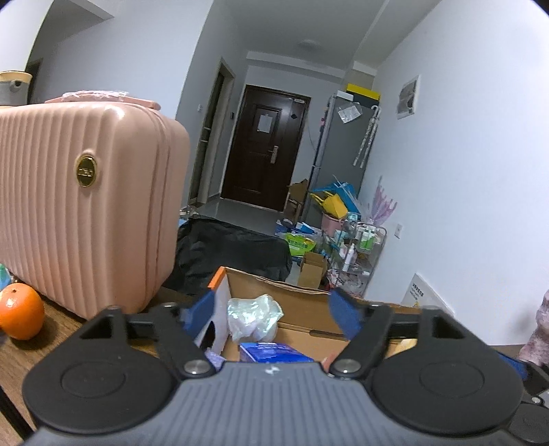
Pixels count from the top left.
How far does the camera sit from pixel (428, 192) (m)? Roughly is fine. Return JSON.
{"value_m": 1.26}
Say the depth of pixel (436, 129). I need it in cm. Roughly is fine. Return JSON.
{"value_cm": 123}
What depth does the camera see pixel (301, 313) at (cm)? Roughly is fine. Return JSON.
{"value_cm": 33}
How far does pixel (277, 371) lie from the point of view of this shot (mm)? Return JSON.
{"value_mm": 58}
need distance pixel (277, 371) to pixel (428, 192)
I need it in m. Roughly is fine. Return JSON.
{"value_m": 1.52}
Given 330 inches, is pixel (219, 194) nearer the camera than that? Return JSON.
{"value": true}
